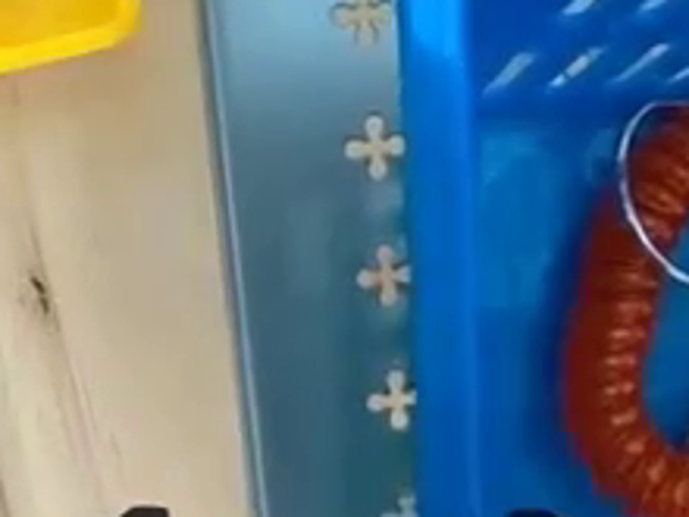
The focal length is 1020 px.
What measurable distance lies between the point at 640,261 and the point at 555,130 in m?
0.019

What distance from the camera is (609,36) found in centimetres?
10.6

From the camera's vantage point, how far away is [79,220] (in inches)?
10.88

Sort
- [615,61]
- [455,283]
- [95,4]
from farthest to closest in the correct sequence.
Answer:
1. [95,4]
2. [615,61]
3. [455,283]

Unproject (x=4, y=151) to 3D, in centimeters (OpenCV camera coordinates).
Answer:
(-9.2, -2.9, 27.3)

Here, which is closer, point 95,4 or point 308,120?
point 308,120

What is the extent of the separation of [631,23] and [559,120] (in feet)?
0.097

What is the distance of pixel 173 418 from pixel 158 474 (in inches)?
0.67

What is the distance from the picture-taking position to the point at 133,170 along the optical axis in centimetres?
27.8

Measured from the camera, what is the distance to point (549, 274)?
0.133 meters

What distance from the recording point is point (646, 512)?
0.126 meters

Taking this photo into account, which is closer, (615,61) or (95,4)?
(615,61)

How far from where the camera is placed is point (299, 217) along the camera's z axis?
0.128 m

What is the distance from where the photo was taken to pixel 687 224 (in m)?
0.135

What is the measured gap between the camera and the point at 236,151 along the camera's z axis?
4.99 inches

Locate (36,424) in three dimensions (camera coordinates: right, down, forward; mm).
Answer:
(-87, 47, 277)

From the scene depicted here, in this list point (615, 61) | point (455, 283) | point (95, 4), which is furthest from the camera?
point (95, 4)

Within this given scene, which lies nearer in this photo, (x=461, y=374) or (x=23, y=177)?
(x=461, y=374)

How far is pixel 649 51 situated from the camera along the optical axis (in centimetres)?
11.4

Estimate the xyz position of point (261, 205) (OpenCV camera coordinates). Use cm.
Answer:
(-1.1, -0.6, 12.7)

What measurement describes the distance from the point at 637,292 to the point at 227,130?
5.5 cm

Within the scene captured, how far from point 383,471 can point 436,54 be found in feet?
0.229

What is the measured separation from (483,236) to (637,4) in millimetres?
39
